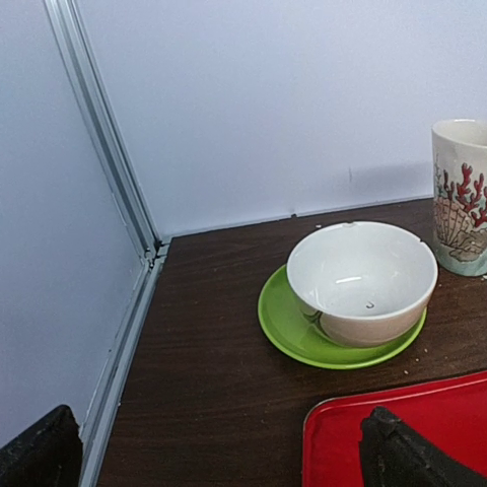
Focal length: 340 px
The in-plane displacement between the gripper axis and the shell-print mug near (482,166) amounts to 213 millimeters right and 63 millimeters up.
Relative to my fingers, the green saucer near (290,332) is on my right.
To grasp the dark red tray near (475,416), the jaws have to slide right.
The fingertips would come level with the dark red tray after a forward move of 49 millimeters.
Measured at the fingertips, my distance to the white bowl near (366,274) is 238 millimeters.
